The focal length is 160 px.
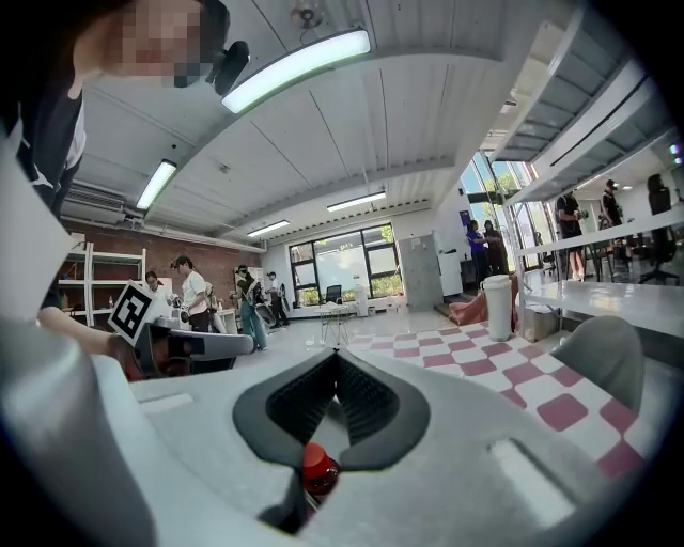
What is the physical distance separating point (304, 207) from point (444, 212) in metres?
3.880

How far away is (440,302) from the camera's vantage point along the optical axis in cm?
364.2

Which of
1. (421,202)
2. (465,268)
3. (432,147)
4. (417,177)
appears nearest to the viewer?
(432,147)

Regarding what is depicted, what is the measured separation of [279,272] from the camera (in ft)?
16.266

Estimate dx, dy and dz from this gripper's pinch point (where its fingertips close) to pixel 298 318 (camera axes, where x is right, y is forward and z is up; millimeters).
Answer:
(-1257, 4856, -1522)

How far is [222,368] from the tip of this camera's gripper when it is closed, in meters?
0.167

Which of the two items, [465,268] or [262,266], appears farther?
[262,266]

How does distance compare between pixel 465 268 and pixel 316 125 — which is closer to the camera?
pixel 316 125

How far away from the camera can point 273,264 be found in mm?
5021

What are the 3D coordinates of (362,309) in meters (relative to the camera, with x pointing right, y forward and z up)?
(0.656, 4.212, -1.059)

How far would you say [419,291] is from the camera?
3815 millimetres

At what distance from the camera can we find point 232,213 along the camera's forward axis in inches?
127.07

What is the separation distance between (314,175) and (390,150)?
1.353m

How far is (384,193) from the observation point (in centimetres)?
285.4

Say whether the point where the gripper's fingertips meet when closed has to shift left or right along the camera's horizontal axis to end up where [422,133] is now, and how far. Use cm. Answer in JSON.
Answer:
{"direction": "right", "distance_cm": 123.8}

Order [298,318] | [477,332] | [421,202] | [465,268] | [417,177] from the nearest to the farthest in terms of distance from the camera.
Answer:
[477,332]
[417,177]
[465,268]
[421,202]
[298,318]

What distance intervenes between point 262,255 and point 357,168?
13.442ft

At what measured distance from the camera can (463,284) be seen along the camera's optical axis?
11.654ft

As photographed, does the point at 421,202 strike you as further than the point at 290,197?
Yes

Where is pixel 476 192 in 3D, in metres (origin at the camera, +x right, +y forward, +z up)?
(4.252, 3.809, 2.376)

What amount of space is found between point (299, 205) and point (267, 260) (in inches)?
102.33

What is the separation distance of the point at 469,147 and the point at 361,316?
430.9 cm

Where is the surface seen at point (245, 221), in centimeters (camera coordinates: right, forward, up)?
(-225.3, 352.2, 116.7)

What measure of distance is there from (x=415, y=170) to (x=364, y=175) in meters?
0.983

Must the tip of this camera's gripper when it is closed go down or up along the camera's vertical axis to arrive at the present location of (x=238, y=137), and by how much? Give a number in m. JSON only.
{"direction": "up", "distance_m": 1.703}

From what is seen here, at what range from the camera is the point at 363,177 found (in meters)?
2.750

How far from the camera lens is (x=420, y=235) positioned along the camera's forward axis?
385.7 centimetres
